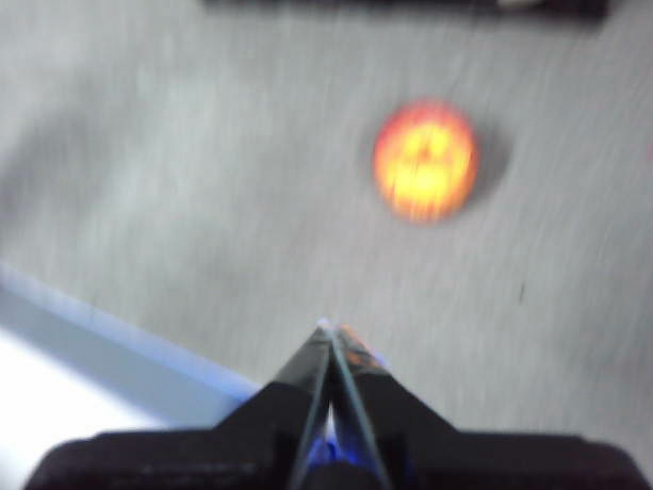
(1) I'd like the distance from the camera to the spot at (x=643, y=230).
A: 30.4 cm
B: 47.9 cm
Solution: A: 30.4 cm
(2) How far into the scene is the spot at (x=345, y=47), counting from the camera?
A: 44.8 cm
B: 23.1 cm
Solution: A: 44.8 cm
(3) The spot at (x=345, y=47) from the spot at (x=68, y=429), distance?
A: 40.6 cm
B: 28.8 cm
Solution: A: 40.6 cm
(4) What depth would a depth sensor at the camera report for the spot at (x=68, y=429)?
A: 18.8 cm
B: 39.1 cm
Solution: B: 39.1 cm
